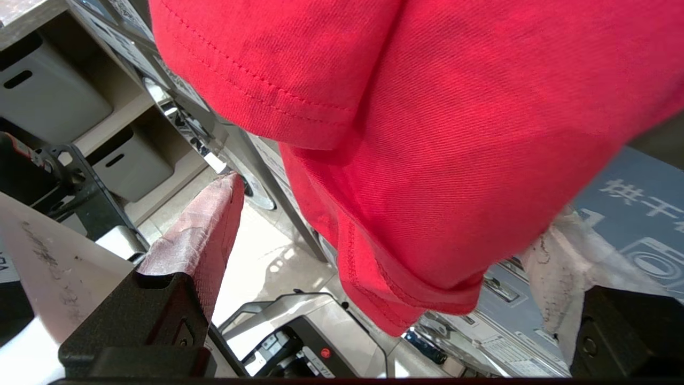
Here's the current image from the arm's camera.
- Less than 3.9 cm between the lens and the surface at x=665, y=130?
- no
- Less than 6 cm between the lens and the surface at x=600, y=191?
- no
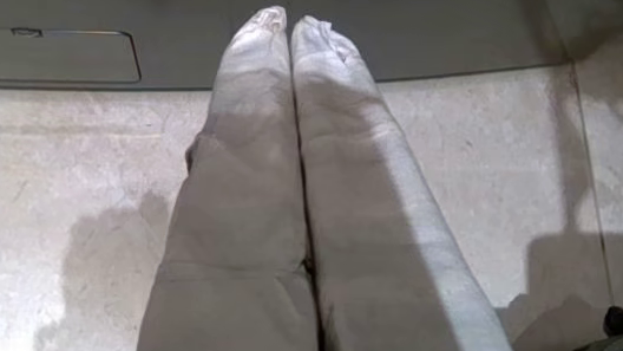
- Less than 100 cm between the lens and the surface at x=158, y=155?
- yes
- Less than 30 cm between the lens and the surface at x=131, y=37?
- no
